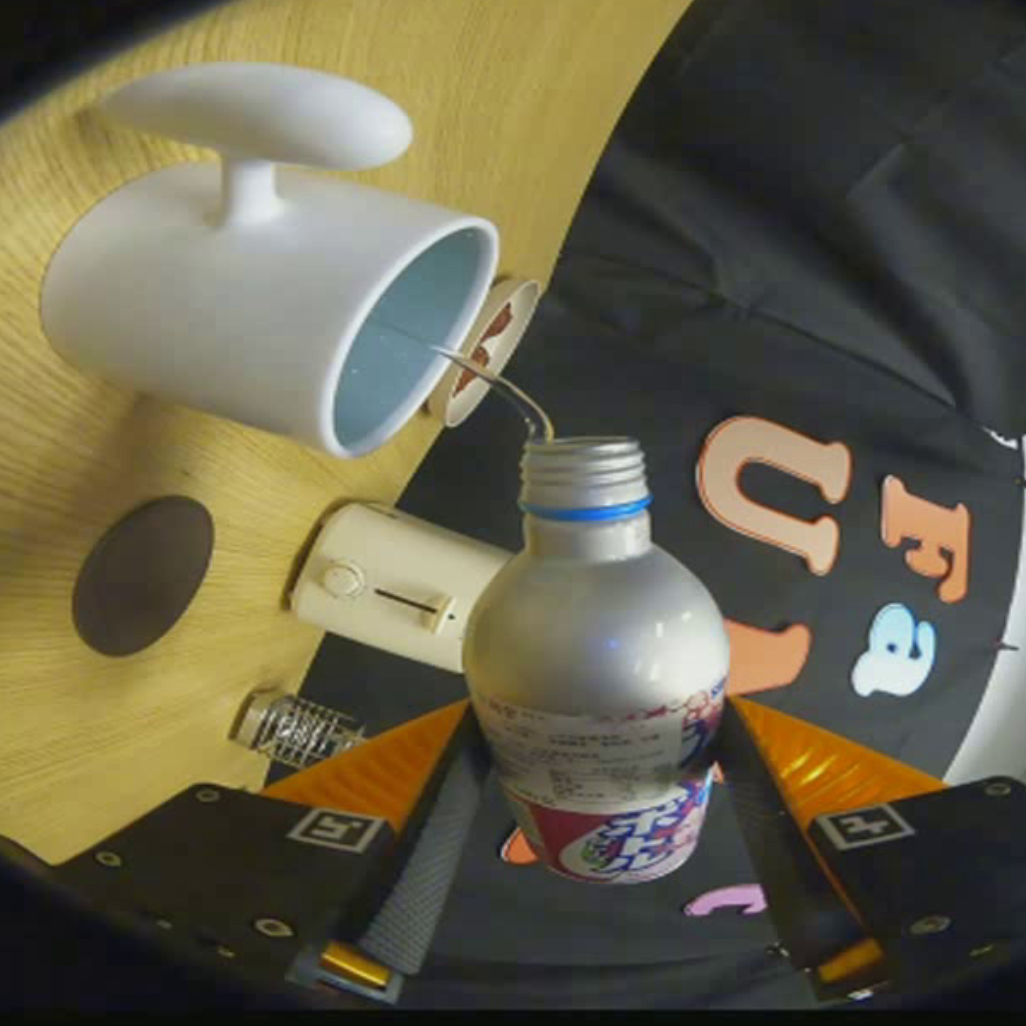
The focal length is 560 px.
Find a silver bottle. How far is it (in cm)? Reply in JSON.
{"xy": [598, 651], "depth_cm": 10.6}
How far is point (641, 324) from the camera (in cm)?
71.7
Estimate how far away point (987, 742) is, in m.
1.33
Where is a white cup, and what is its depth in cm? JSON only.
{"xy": [256, 292], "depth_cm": 7.8}
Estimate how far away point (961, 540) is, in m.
0.76
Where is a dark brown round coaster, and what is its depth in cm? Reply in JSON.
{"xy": [141, 574], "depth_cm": 17.9}
